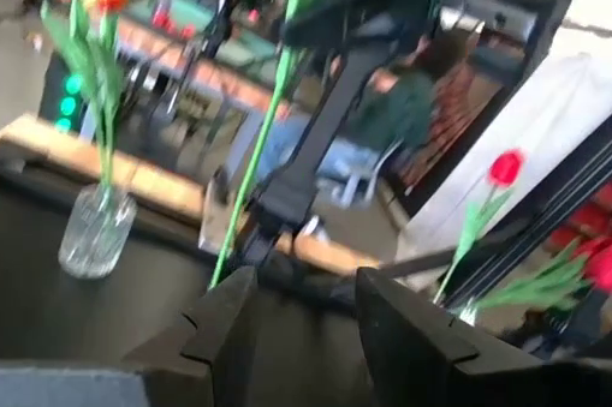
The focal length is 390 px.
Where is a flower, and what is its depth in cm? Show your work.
Position in the image: (506, 166)
Opposite edges: (496, 186), (515, 148)
Apparent size = √((515 − 496)² + (186 − 148)²) = 42 px
Real size ≈ 5.0 cm
Depth = focal length × real size / apparent size = 390 × 5.0 / 42 = 46.4 cm
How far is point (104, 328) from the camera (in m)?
0.403
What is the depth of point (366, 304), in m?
0.095
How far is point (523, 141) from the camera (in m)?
2.596
